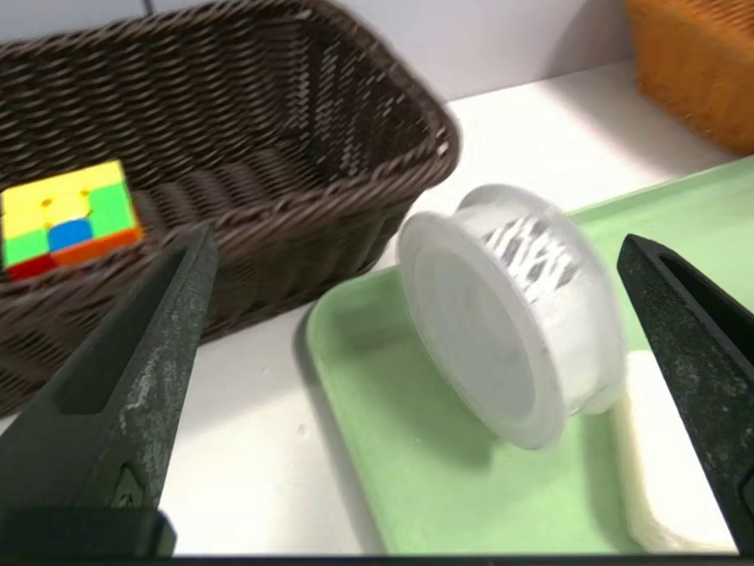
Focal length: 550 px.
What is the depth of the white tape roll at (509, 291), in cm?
20.2
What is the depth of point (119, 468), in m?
0.072
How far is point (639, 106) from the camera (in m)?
0.439
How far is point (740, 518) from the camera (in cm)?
8.1
